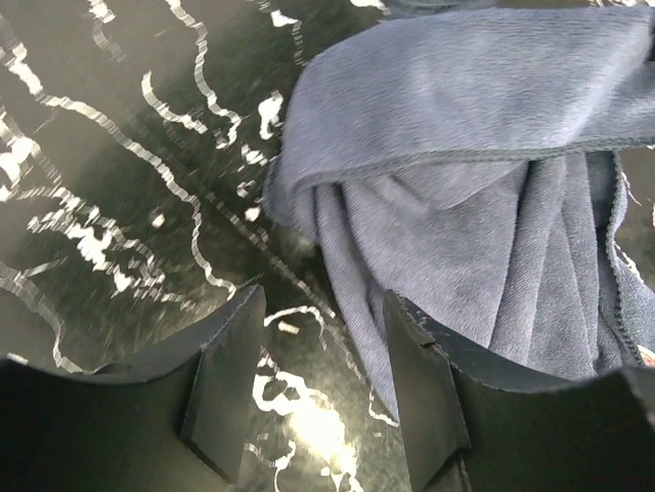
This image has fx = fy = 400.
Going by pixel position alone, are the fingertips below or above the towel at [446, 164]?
below

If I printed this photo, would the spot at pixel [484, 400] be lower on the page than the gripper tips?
yes

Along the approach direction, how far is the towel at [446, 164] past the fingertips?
5.7 cm

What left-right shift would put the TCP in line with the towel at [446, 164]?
right by 5.2 cm

